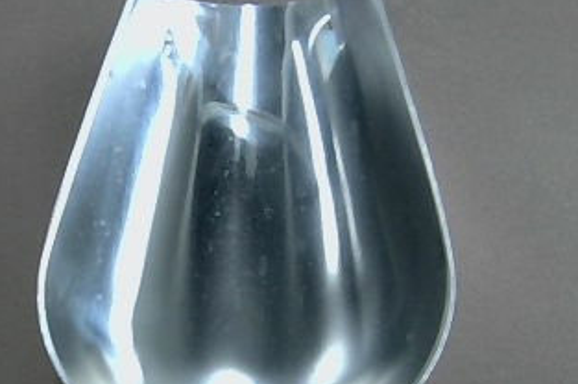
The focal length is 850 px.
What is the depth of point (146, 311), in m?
0.232
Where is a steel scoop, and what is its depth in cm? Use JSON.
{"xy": [246, 274], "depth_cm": 23.4}
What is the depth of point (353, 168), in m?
0.235
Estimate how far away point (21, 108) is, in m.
0.267
